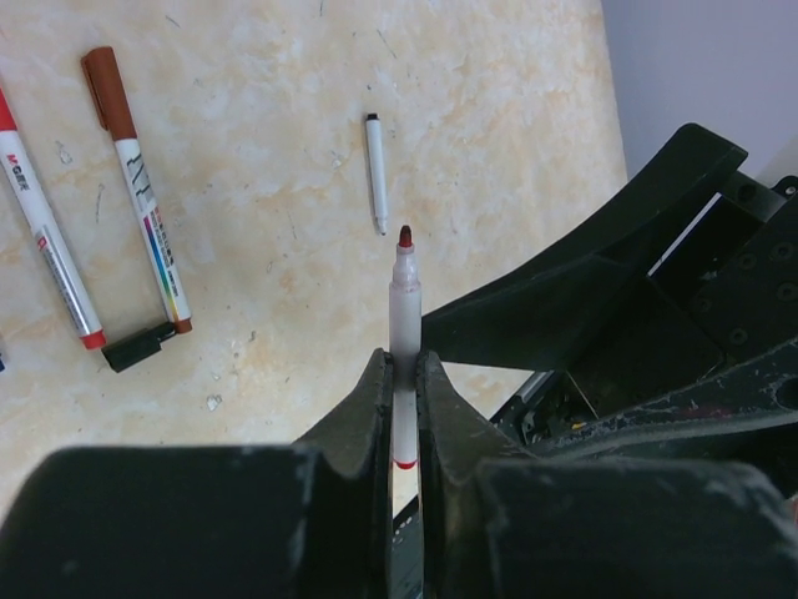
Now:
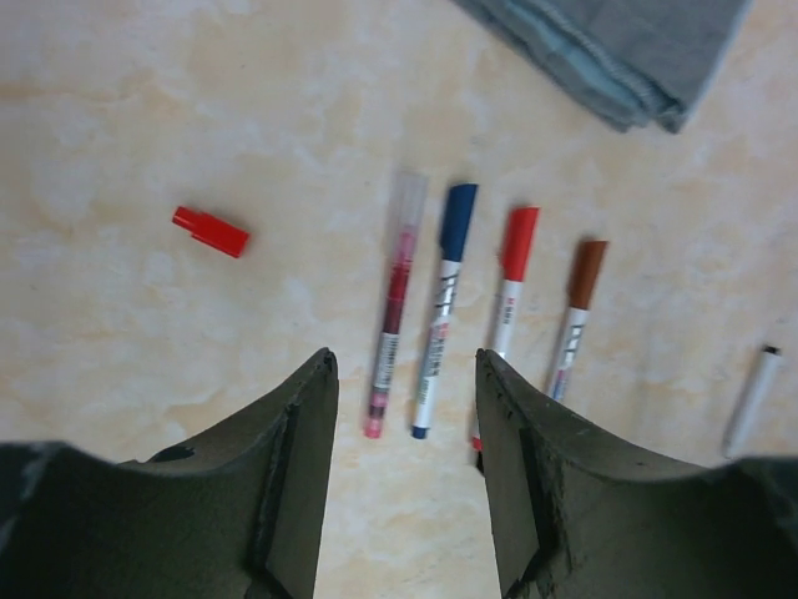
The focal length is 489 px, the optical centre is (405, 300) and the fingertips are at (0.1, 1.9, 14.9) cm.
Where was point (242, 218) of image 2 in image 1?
out of view
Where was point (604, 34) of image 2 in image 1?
out of view
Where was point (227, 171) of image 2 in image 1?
out of view
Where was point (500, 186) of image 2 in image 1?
out of view
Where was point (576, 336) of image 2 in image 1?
[138, 172]
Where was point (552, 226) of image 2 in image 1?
[24, 50]
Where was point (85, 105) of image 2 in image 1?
out of view
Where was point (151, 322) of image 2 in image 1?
out of view
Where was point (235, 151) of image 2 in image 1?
out of view
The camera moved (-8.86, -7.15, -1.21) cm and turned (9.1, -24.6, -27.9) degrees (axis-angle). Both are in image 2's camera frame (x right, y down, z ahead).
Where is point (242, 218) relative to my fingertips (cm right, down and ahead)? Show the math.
In image 1: out of view, so can't triangulate
Estimated depth ≈ 23.6 cm
Right of the camera = (x − centre x) × depth ÷ focal length = (242 − 405) × 23.6 ÷ 489 = -7.9 cm
Down from the camera = (y − centre y) × depth ÷ focal length = (218 − 300) × 23.6 ÷ 489 = -4.0 cm
Offset = (right, down, depth) − fingertips = (-7.9, -4.0, 23.6) − (0.1, 1.9, 14.9) = (-8.0, -5.9, 8.7) cm
Between the fingers? no
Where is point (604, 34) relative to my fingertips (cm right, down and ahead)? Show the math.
In image 1: out of view, so can't triangulate
Estimated depth ≈ 24.0 cm
Right of the camera ≈ 9.9 cm
Down from the camera ≈ -13.2 cm
Offset = (right, down, depth) − fingertips = (9.9, -13.2, 24.0) − (0.1, 1.9, 14.9) = (9.8, -15.1, 9.1) cm
Between the fingers? no
